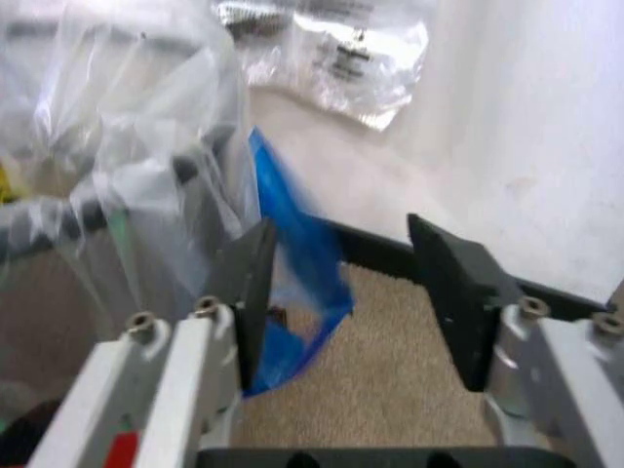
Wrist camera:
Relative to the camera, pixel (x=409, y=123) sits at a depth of 16.2 inches.
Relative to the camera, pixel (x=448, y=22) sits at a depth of 14.1 inches.
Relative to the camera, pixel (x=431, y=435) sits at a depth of 14.0 inches.
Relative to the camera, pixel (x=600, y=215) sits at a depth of 16.0 inches.
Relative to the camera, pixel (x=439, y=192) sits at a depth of 17.4 inches.
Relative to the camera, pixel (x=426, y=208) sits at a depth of 17.9 inches.
